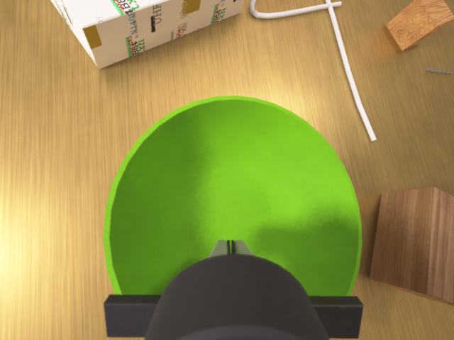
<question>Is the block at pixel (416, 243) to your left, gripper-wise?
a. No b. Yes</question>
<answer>a. No</answer>
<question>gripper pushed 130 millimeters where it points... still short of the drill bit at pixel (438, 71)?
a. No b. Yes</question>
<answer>b. Yes</answer>
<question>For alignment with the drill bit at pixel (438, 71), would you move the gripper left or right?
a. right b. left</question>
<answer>a. right</answer>
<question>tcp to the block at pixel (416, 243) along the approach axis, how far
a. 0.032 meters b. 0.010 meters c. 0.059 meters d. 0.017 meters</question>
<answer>a. 0.032 meters</answer>
